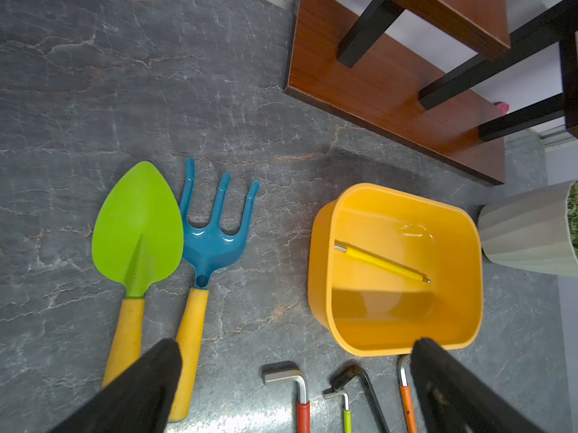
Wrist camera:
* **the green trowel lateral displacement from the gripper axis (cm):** left 14
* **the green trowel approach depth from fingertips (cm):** 13
